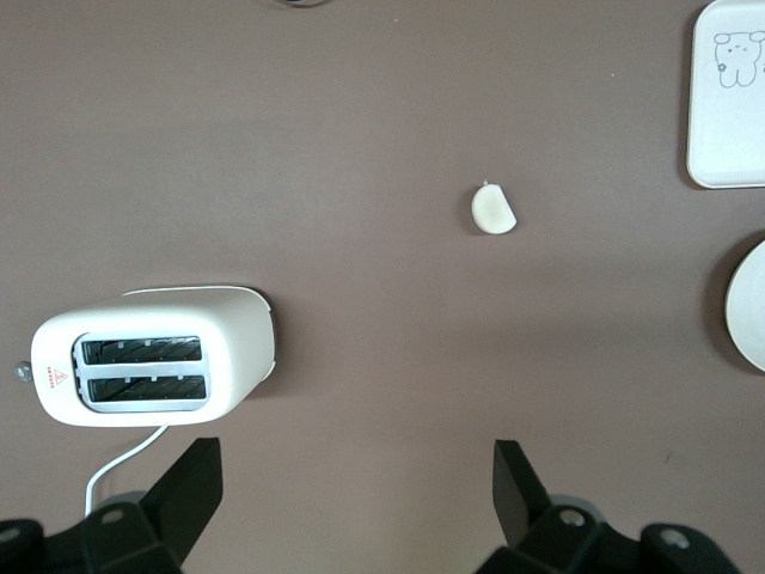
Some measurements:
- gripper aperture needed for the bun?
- approx. 4.6cm
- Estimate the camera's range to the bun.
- approx. 57.2cm
